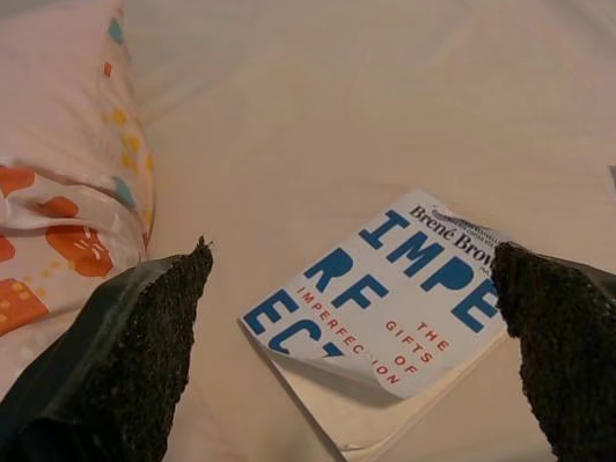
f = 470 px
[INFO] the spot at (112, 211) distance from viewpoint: 32.3 centimetres
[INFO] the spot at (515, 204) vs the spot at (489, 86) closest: The spot at (515, 204)
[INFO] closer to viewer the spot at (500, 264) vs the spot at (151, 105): The spot at (500, 264)
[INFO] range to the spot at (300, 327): 35.7 centimetres
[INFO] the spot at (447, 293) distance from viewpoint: 35.3 centimetres
